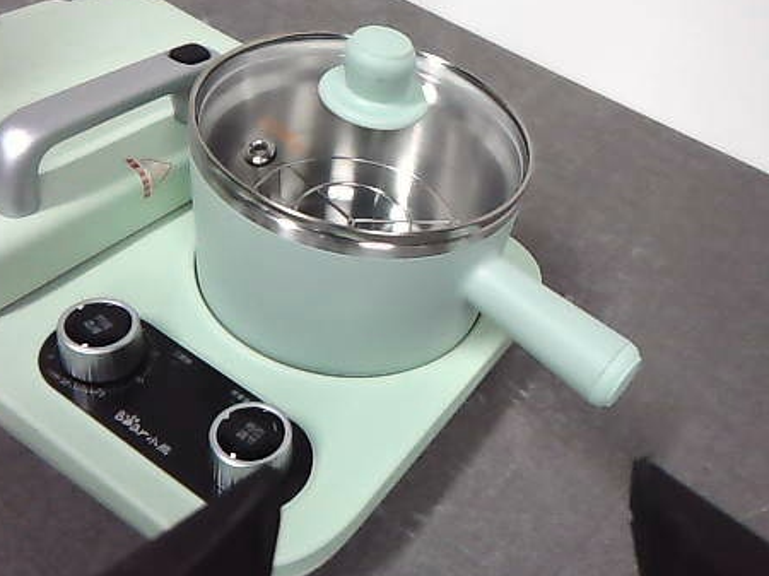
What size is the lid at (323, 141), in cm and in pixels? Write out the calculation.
Actual size ≈ 15.5 cm
Edge pixels: (192, 141), (527, 141)
Size in pixels = 527 − 192 = 335 px
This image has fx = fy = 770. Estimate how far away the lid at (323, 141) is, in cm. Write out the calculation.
Depth = focal length × actual size / size in pixels = 770 × 15.5 / 335 = 35.6 cm
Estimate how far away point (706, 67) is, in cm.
69.1
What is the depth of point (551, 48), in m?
0.756
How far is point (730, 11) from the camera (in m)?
0.657
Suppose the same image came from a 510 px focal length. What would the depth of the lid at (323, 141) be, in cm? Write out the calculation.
Depth = focal length × actual size / size in pixels = 510 × 15.5 / 335 = 23.6 cm
